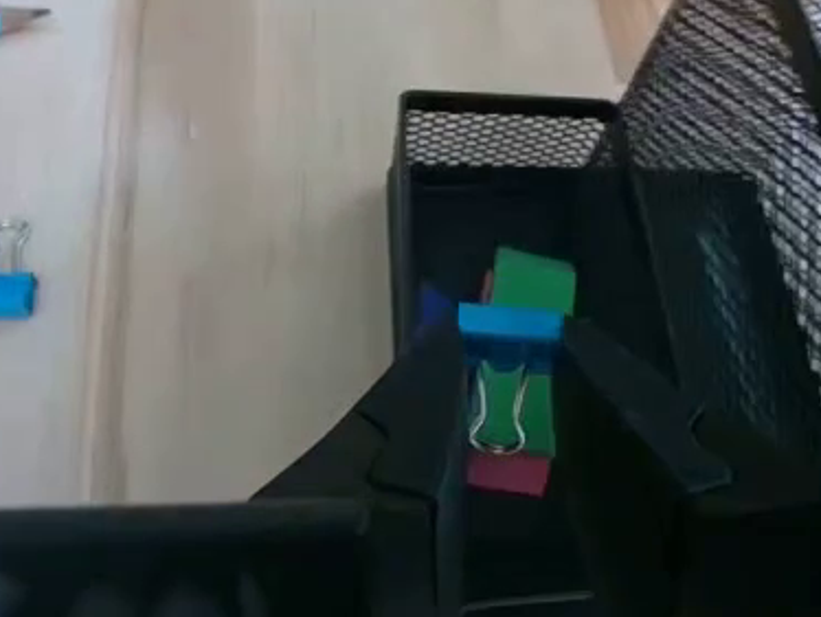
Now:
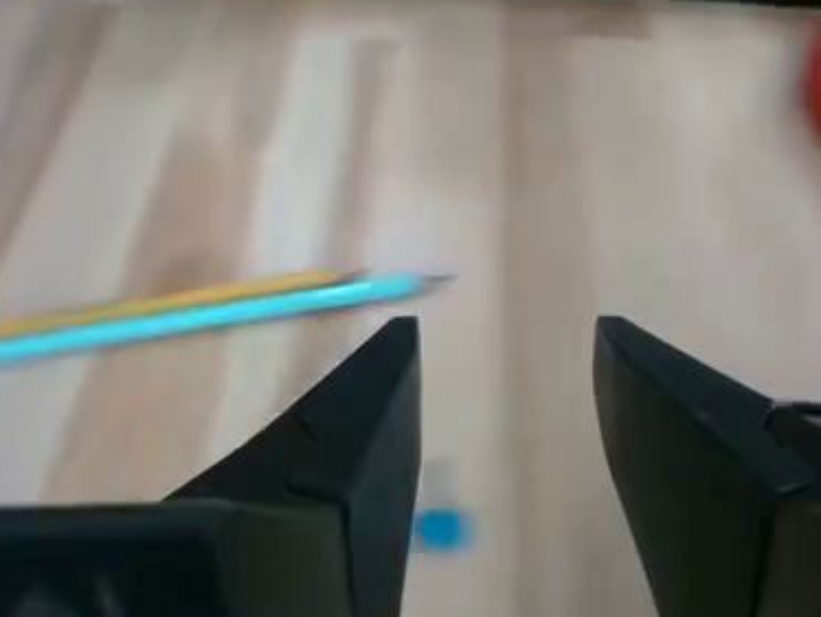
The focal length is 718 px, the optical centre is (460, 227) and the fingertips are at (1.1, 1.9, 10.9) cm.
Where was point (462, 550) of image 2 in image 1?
[27, 317]
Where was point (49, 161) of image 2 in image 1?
out of view
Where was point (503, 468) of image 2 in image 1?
[88, 226]
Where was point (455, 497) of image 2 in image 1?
[24, 260]
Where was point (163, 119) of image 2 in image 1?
out of view
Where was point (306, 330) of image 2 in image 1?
out of view
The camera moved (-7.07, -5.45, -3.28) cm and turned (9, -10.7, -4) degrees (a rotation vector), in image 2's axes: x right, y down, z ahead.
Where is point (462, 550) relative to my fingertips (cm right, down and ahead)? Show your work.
In image 1: (27, 317)
Lens distortion: small
Without the rotation = (27, 317) rotated by (-9, 10.7, 4) degrees = (176, 397)
Parallax in x = 176 - 462 = -286 px
Pixels from centre = 176 - 460 = -284 px
Depth = (focal length * move right - pixels from centre * move ahead) / parallax = (718 * (-7.07) - (-284) * (-3.28)) / (-286) = (-5076.26 - 931.52) / (-286) = -6007.78 / (-286) = 21.0 cm
Right of the camera = (x - centre x) * depth / focal length = (462 - 460) * 21.0 / 718 = 0.1 cm
Down from the camera = (y - centre y) * depth / focal length = (550 - 227) * 21.0 / 718 = 9.4 cm
Offset = (right, down, depth) - fingertips = (0.1, 9.4, 21.0) - (1.1, 1.9, 10.9) = (-1.0, 7.5, 10.1) cm
If I closed now, would that point be between the fingertips? no
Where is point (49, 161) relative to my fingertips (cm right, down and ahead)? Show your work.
In image 1: out of view, so can't triangulate
Depth by eye: about 28.7 cm
Right of the camera: about -16.6 cm
Down from the camera: about -2.7 cm
Offset = (right, down, depth) - fingertips = (-16.6, -2.7, 28.7) - (1.1, 1.9, 10.9) = (-17.7, -4.6, 17.8) cm
If I closed now, would that point be between the fingertips? no
